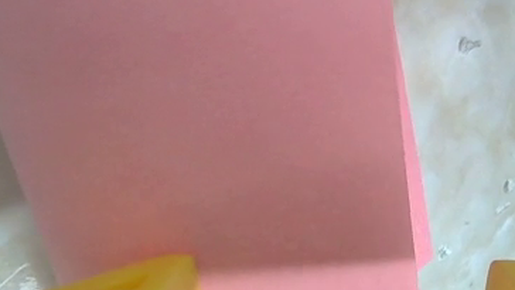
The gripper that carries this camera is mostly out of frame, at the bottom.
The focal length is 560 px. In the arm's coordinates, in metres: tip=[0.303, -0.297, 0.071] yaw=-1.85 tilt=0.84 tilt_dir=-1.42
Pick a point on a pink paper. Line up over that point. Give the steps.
Pink paper: at (111, 34)
Spot straight below the gripper: (176, 200)
Offset right in the picture ~ -0.026 m
Offset up in the picture ~ 0.041 m
Picture right, in the arm's axes = (cos(yaw), sin(yaw)) = (cos(-1.85), sin(-1.85)) = (-0.276, -0.961)
Picture up, in the arm's axes = (-sin(yaw), cos(yaw)) = (0.961, -0.276)
Move = offset right * picture right + offset up * picture up = -0.026 * (-0.276, -0.961) + 0.041 * (0.961, -0.276) = (0.047, 0.014) m
Goal = tip + move = (0.303, -0.297) + (0.047, 0.014) = (0.350, -0.283) m
Length of the move = sqrt(0.047**2 + 0.014**2) = 0.049 m
Lined up to begin with (within 0.02 m)? 0.049 >= 0.02, so no
